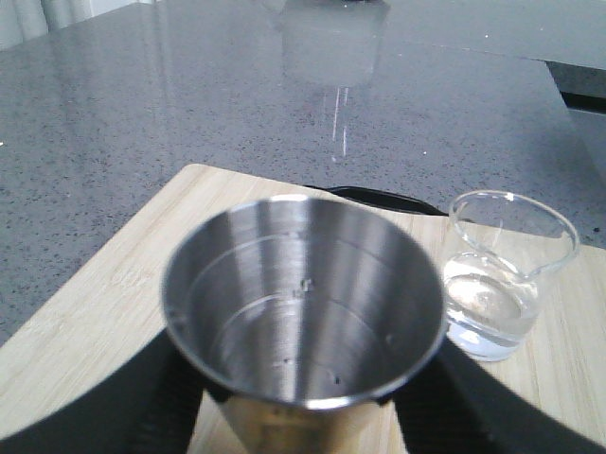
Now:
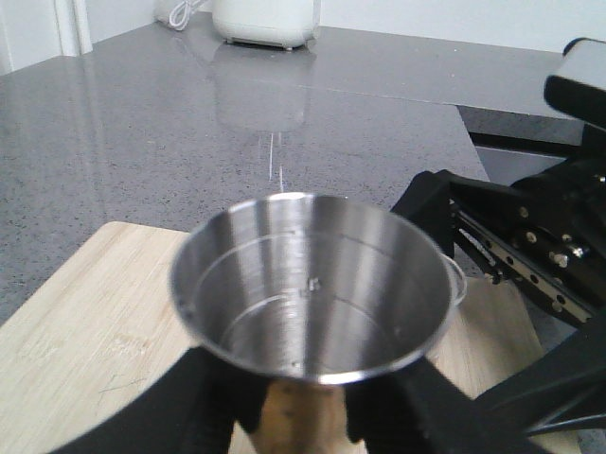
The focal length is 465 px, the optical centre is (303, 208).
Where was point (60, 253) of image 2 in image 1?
[144, 192]
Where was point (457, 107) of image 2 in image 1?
[547, 63]
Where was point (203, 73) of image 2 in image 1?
[274, 22]
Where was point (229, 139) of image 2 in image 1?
[302, 89]
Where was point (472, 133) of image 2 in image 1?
[563, 93]
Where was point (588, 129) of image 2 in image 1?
moved
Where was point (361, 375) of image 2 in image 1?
moved
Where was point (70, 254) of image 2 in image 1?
[153, 193]
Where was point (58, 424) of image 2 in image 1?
hidden
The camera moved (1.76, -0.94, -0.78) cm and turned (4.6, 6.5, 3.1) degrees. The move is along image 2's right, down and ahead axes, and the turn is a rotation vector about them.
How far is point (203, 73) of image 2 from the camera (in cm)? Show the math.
Same point in image 1: (274, 22)
Lens distortion: small
Without the rotation = (274, 22) rotated by (-4.6, -6.5, -3.1) degrees = (213, 65)
Shift in x = 213 - 203 = 10 px
Pixels from centre = 213 - 303 = -90 px
Depth = (focal length × move right - pixels from centre × move ahead) / shift = (465 × 1.76 - (-90) × (-0.78)) / 10 = (818.4 - 70.2) / 10 = 748.2 / 10 = 74.8 cm
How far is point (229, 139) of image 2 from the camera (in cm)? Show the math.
Same point in image 1: (302, 89)
Lens distortion: small
Without the rotation = (302, 89) rotated by (-4.6, -6.5, -3.1) degrees = (244, 129)
Shift in x = 244 - 229 = 15 px
Pixels from centre = 244 - 303 = -59 px
Depth = (focal length × move right - pixels from centre × move ahead) / shift = (465 × 1.76 - (-59) × (-0.78)) / 15 = (818.4 - 46.02) / 15 = 772.38 / 15 = 51.5 cm
